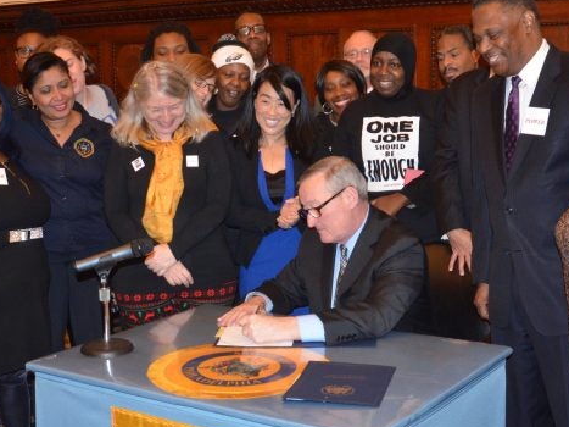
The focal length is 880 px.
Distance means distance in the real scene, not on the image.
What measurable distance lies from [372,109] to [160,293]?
4.15 feet

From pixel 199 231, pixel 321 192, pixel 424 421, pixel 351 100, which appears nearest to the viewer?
pixel 424 421

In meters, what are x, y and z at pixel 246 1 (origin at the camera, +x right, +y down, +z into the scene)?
(-0.30, -1.68, 7.01)

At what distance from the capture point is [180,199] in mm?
3744

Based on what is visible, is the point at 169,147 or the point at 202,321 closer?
the point at 202,321

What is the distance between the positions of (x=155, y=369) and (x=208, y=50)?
502cm

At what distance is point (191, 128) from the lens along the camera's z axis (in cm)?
382

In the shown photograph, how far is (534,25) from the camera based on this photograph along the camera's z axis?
9.78 feet

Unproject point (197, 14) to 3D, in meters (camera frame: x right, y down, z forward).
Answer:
(-0.71, -1.64, 7.28)

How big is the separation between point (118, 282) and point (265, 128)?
37.9 inches

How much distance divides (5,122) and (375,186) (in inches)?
62.7

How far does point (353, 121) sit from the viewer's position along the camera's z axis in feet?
13.2

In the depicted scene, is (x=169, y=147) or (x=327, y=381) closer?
(x=327, y=381)

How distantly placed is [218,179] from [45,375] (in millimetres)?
1347

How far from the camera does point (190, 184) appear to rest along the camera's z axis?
3757mm

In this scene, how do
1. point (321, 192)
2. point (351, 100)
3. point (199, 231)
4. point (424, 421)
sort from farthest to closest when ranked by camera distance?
point (351, 100), point (199, 231), point (321, 192), point (424, 421)

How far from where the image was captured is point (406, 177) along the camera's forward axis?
382 centimetres

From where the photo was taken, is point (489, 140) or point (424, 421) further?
point (489, 140)

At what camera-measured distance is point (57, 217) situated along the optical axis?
3916 mm

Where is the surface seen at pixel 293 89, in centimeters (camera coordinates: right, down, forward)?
(4, -56, 400)

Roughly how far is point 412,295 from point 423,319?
0.30 m

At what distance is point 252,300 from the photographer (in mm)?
3050

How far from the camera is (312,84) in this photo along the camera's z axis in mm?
6854
